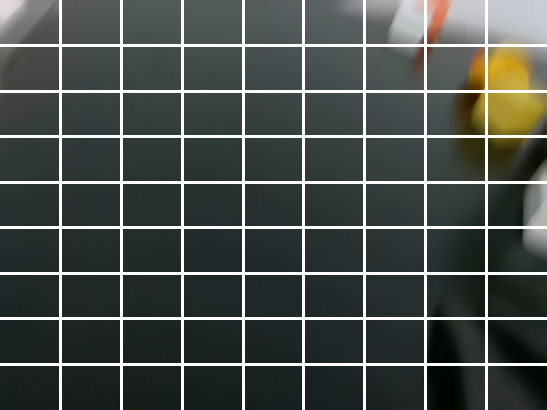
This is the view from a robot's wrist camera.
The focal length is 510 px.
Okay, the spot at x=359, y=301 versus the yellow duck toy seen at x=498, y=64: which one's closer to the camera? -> spot at x=359, y=301
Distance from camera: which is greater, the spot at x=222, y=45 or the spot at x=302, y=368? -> spot at x=222, y=45
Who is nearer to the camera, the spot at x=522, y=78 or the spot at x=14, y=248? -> spot at x=14, y=248
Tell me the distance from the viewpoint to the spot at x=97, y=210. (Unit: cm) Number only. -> 24.0
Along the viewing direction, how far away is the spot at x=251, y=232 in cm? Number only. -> 25.4
